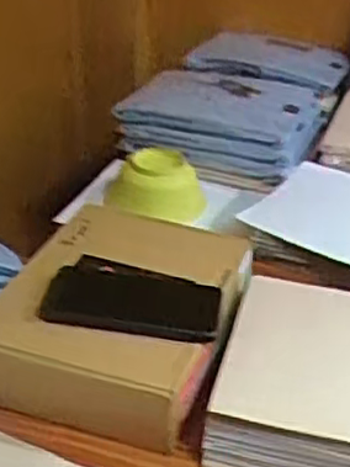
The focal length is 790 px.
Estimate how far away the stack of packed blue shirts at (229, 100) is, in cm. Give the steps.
Endpoints: (111, 109), (333, 109)
Real size ≈ 35.3 cm
Size in the image = 333 - 111 = 222 px
Distance = focal length · real size / size in the image = 790 · 35.3 / 222 = 125.6 cm
